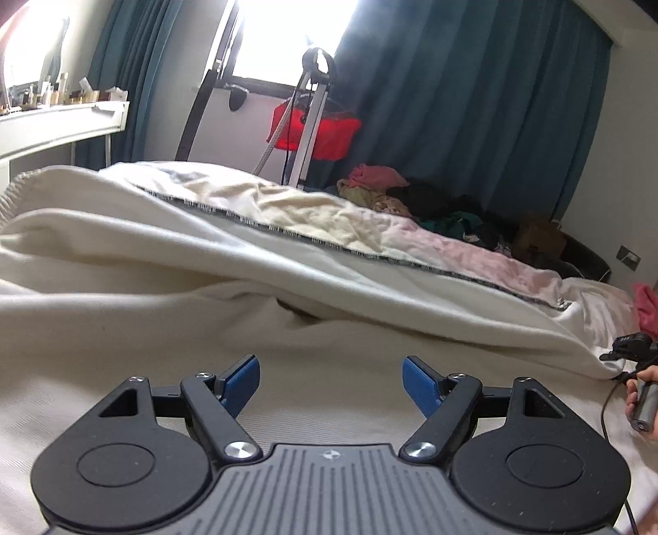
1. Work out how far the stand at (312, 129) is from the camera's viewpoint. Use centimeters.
Approximately 105.8cm.
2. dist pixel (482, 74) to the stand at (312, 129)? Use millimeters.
That's roughly 1183mm.
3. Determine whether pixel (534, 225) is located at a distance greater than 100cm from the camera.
Yes.
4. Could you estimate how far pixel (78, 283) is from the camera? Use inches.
Its depth is about 7.4in.
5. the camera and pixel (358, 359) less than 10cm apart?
No.
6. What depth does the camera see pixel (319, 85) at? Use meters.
0.981m from the camera.
